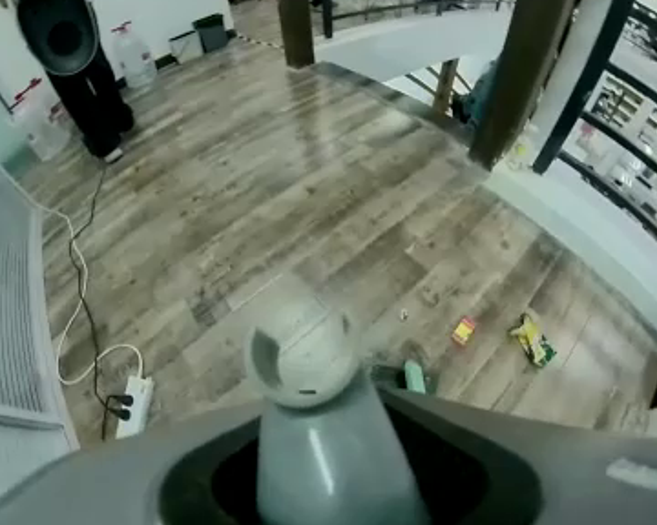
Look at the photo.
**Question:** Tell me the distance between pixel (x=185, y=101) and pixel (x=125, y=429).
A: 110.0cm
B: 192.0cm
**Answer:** B

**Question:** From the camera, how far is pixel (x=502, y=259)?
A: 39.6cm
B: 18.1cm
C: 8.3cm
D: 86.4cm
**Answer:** D

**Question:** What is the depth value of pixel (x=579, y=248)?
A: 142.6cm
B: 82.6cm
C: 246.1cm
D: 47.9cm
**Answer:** B

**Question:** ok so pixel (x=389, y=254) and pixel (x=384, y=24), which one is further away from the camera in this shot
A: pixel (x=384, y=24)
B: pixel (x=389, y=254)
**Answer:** A

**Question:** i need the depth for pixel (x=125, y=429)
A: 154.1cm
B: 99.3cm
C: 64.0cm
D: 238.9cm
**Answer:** C

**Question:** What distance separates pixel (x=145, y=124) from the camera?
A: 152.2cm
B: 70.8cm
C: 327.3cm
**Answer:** A

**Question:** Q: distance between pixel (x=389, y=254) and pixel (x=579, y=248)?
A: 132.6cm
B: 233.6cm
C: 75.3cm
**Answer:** C

